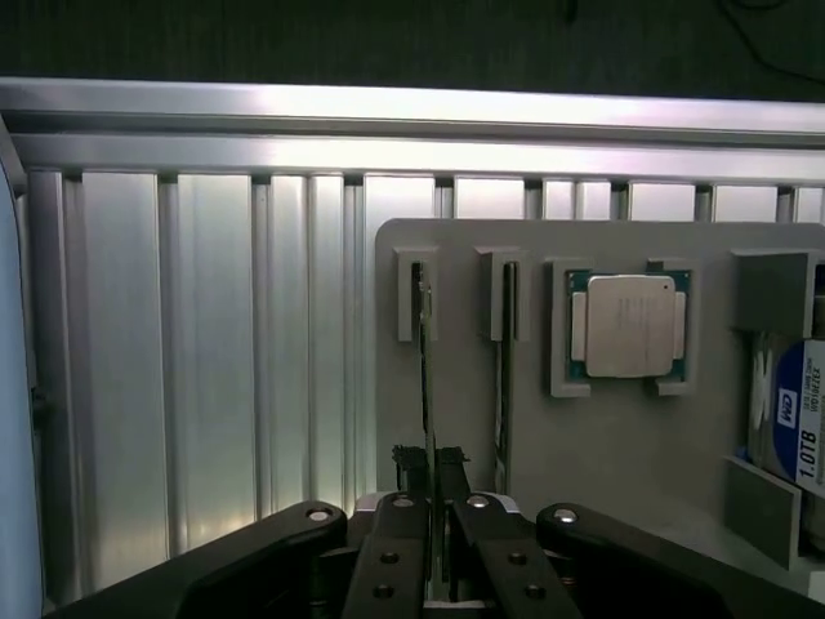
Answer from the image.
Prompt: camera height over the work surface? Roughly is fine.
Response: 23cm

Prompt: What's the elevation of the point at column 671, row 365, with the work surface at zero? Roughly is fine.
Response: 2cm

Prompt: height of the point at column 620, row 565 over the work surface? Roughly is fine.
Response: 14cm

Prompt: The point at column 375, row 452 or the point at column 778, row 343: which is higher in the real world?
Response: The point at column 778, row 343

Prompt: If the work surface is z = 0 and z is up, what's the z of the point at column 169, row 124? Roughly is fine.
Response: 0cm

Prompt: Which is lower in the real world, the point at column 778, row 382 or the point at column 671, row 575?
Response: The point at column 778, row 382

